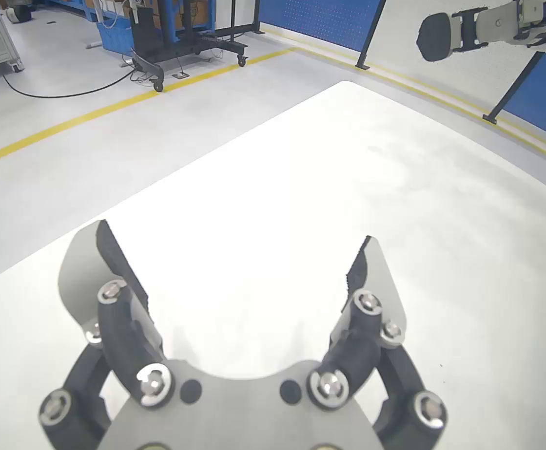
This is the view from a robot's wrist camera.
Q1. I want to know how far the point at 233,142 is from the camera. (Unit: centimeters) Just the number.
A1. 41.7

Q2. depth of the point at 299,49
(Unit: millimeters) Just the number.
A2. 2860

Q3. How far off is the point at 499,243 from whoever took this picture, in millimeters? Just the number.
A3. 400

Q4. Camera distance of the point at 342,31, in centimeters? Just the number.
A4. 265.4

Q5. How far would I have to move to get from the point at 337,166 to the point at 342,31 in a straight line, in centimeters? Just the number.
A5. 312.0

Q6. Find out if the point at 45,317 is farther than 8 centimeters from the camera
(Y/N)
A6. Y

